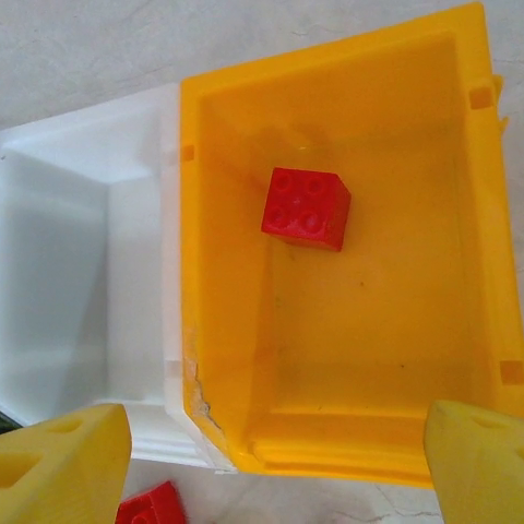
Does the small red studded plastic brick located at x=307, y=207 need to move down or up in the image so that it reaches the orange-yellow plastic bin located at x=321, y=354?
down
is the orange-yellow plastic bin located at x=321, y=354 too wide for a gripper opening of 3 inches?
Yes.
